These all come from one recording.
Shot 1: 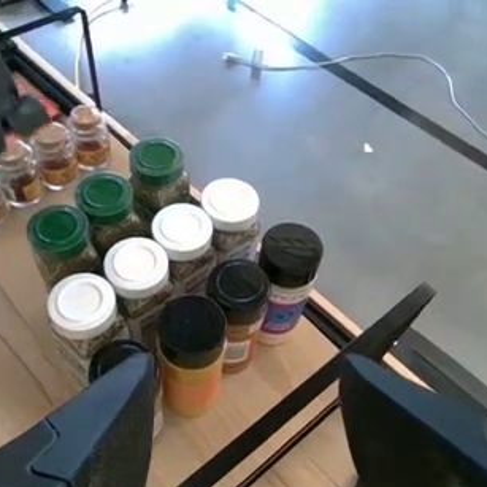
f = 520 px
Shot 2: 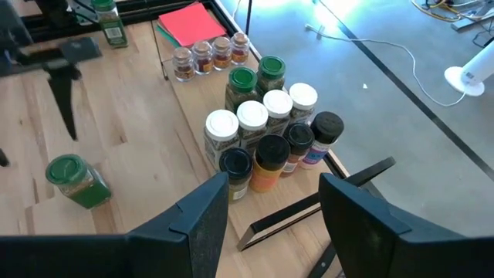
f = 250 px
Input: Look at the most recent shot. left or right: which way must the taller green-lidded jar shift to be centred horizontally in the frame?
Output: right
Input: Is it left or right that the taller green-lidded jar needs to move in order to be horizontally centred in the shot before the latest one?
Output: right
